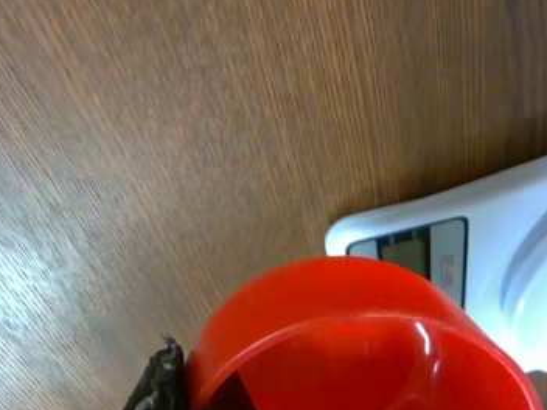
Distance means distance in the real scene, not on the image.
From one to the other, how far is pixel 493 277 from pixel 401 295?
0.662ft

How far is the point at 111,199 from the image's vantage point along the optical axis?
8.11 inches

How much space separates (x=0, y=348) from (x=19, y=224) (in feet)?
0.25

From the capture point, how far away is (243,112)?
203mm

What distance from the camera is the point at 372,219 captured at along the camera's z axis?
239 millimetres

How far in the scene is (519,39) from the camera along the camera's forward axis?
223mm

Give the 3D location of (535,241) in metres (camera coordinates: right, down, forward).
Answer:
(0.121, 0.017, 0.254)

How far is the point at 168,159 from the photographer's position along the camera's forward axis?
0.20 metres

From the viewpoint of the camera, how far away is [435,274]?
260mm

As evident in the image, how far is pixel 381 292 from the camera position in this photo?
8.7 cm

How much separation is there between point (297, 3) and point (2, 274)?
0.17 meters

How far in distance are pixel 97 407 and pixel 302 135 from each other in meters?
0.19

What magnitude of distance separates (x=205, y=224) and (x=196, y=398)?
0.16 metres

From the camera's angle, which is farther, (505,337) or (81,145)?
(505,337)

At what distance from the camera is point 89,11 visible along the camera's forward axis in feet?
0.54

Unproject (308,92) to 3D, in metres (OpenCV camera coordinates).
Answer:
(0.013, -0.045, 0.207)

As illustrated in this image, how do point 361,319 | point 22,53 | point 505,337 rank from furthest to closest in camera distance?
point 505,337, point 22,53, point 361,319

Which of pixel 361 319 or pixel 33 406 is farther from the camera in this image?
pixel 33 406

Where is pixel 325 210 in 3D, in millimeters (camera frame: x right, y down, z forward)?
(23, 3, 244)

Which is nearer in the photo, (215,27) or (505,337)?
(215,27)

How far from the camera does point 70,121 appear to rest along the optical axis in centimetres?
18.3

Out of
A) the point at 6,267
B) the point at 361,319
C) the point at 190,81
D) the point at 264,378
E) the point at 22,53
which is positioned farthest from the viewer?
the point at 6,267

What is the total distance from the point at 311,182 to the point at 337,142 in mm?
22
